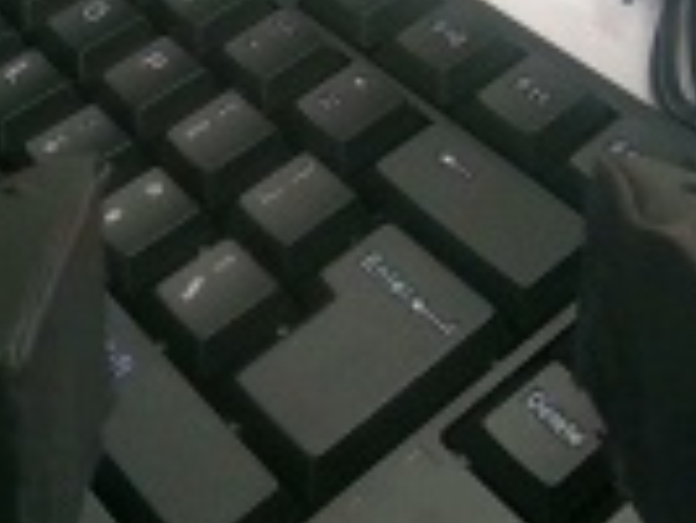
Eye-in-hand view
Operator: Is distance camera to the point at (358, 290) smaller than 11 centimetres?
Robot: no
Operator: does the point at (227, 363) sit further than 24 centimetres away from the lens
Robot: no
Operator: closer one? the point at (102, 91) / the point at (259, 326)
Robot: point at (259, 326)
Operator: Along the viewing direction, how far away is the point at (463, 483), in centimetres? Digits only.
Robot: 14.7
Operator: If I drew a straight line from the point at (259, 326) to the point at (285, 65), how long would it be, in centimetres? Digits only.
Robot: 4.9
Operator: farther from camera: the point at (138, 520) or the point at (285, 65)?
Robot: point at (285, 65)
